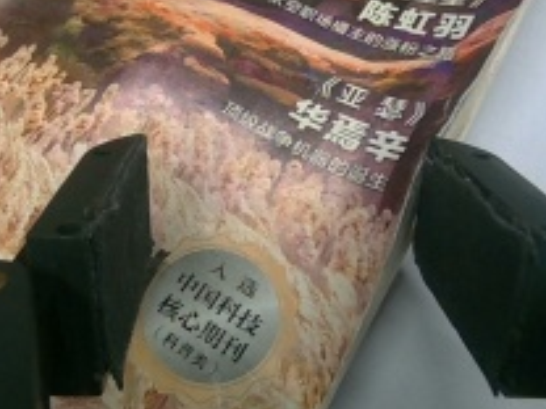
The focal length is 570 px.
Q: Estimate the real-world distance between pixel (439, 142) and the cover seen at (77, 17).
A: Somewhere around 9.3 cm.
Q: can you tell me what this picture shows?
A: two dark gripper fingers are on either side of a colorful chinese magazine with a round silver badge on its cover, on a pale surface.
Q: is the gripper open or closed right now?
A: the gripper is open, with its two fingers spread wide apart.
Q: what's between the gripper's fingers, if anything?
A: a magazine with chinese text
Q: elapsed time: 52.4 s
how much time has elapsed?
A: 52.4 s
